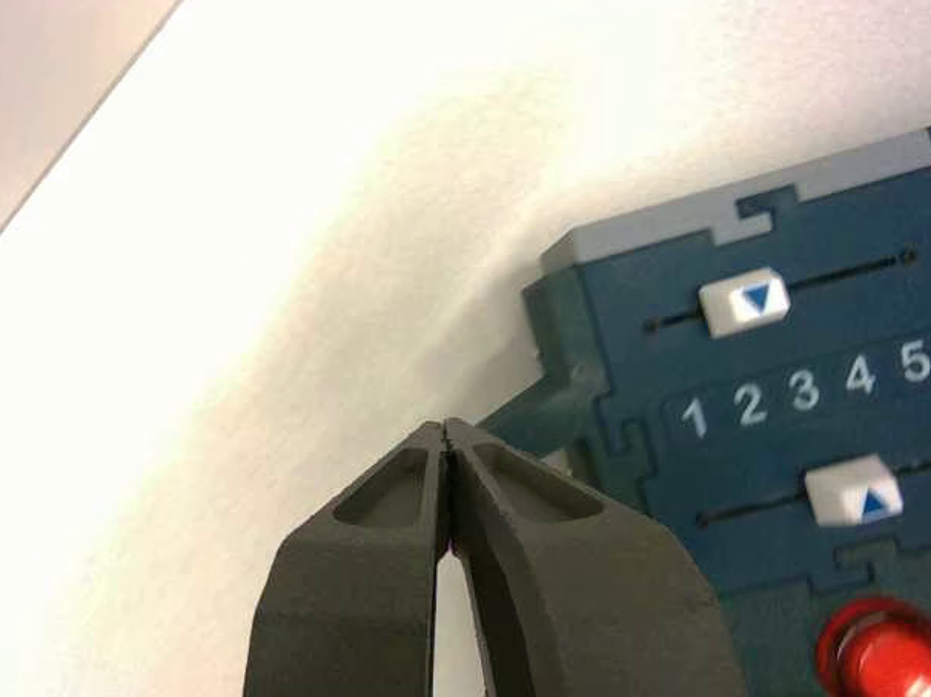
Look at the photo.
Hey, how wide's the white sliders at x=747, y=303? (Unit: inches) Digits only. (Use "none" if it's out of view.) 0.6
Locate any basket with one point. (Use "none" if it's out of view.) none
